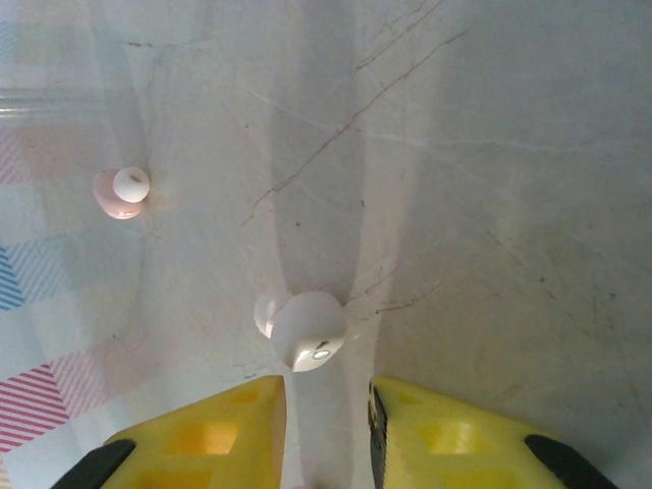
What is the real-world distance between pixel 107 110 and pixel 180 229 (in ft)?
0.206

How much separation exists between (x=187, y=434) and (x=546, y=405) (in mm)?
61

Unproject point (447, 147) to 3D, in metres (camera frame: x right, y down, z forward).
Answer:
(0.021, -0.016, 0.065)

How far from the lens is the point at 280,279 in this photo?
0.351 feet

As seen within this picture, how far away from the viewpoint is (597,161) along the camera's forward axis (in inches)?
2.03

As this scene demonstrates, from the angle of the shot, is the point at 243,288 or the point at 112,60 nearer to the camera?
the point at 243,288

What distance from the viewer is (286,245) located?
3.99 inches

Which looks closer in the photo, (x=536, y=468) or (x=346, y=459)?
(x=536, y=468)

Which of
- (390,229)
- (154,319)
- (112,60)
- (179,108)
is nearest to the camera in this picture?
(390,229)

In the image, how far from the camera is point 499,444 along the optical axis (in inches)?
2.40

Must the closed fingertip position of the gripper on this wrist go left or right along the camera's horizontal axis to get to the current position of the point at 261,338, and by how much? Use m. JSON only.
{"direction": "left", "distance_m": 0.020}

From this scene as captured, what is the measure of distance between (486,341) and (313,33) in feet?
0.218

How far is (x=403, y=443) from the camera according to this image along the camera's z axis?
0.062 meters

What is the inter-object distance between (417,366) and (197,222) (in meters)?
0.085

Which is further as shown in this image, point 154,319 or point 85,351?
point 85,351

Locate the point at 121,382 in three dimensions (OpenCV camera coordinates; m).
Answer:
(-0.131, 0.090, 0.262)

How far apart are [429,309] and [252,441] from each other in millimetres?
39

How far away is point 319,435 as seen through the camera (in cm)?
11.4

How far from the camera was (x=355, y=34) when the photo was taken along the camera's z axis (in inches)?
2.82

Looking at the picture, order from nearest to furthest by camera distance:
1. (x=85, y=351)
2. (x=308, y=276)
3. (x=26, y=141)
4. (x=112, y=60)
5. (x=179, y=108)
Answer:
(x=308, y=276) < (x=179, y=108) < (x=112, y=60) < (x=26, y=141) < (x=85, y=351)

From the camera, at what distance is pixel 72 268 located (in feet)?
0.901

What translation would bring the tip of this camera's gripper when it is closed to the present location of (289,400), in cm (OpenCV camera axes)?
(-1.1, 1.2, 2.8)

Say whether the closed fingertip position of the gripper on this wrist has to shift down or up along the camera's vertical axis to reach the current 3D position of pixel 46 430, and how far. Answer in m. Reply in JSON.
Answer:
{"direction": "down", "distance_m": 0.217}

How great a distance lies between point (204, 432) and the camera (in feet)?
0.233

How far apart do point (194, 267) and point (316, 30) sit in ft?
0.302

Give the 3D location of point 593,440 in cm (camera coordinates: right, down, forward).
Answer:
(4.2, 3.0, 6.1)

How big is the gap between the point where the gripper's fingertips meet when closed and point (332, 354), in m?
0.010
